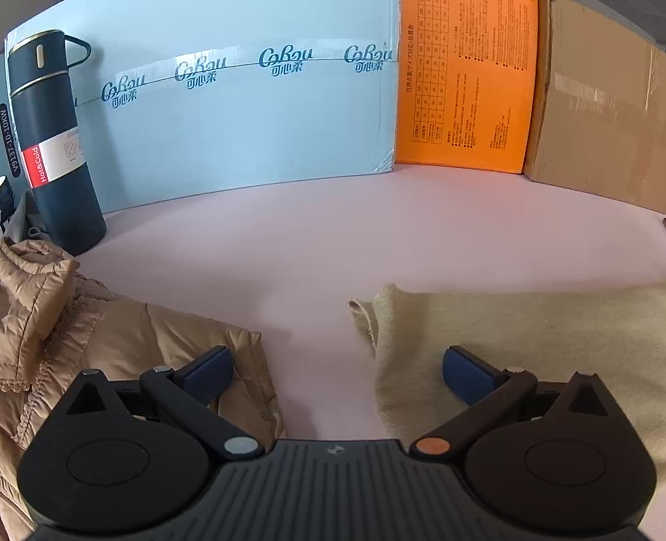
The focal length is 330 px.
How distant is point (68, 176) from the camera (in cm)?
21.9

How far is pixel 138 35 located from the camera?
0.727ft

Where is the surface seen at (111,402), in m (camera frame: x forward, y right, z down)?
(0.069, -0.060, 0.035)

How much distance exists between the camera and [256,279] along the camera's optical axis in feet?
0.719

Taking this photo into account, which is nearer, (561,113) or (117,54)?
(117,54)

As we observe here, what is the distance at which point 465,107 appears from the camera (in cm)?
36.9

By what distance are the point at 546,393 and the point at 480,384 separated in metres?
0.026

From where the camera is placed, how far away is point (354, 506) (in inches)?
1.77

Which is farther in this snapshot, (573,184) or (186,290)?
(573,184)

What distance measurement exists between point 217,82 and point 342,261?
224 mm

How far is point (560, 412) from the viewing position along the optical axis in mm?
64

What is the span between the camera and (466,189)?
13.95 inches

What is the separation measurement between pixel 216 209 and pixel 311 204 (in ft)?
0.315

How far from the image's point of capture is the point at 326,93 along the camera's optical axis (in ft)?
1.022

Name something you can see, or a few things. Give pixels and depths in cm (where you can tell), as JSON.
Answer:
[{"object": "cardboard box", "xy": [607, 105]}, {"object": "light blue box", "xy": [248, 119], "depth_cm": 30.9}, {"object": "dark thermos", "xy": [52, 140]}, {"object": "cream knit garment", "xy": [532, 333], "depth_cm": 16.1}, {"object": "orange box", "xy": [463, 79], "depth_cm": 34.8}, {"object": "tan padded jacket", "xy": [74, 337], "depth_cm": 12.5}]

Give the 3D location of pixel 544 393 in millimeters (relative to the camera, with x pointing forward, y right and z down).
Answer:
(81, 65, 38)

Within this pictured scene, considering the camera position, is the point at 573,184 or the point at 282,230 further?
the point at 573,184

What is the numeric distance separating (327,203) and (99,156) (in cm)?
26.4
